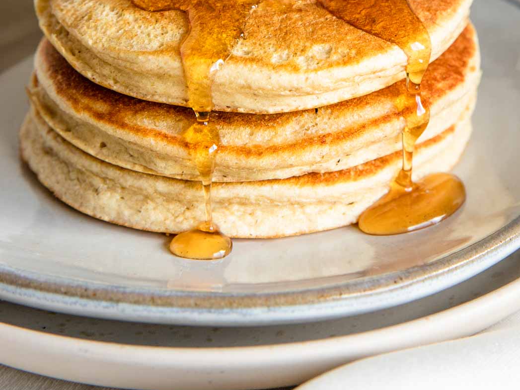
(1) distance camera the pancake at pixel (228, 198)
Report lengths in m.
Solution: 0.338 meters
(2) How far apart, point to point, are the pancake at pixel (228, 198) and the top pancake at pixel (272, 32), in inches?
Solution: 1.5 inches
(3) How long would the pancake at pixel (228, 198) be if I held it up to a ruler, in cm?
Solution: 9.2 centimeters
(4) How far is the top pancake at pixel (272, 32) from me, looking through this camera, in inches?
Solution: 13.2 inches
